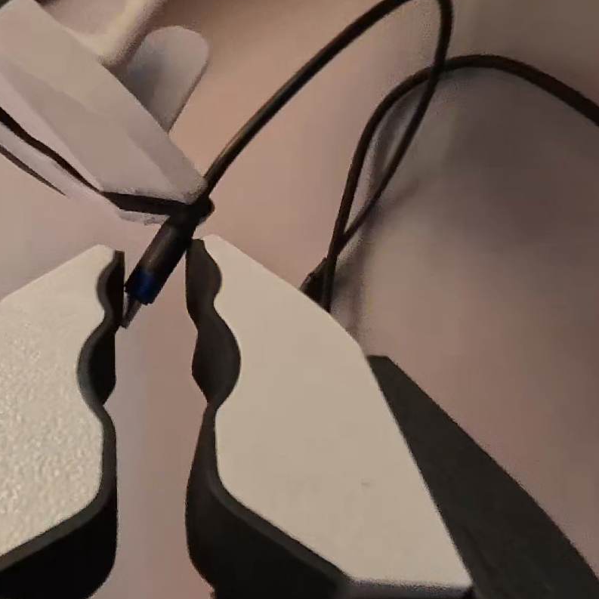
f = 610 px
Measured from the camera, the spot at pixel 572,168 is nine inches away.
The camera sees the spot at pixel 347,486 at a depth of three inches.
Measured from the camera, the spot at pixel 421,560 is three inches away.
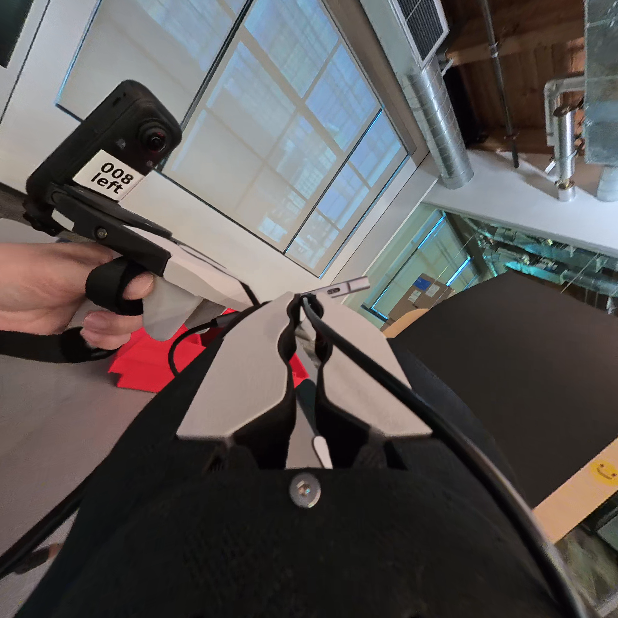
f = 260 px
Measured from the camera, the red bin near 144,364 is thirteen inches away.
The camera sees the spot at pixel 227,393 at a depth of three inches.
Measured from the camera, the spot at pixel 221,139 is ninety-seven inches away.
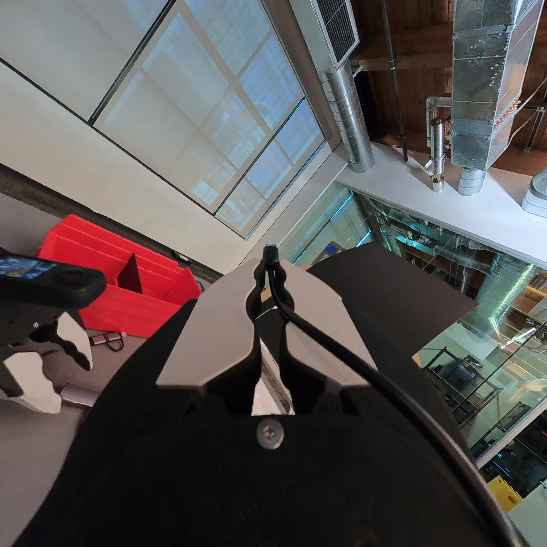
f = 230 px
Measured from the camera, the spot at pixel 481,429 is one hundred eighty inches away.
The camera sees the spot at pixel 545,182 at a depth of seventy-four inches.
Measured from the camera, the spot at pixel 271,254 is five inches away.
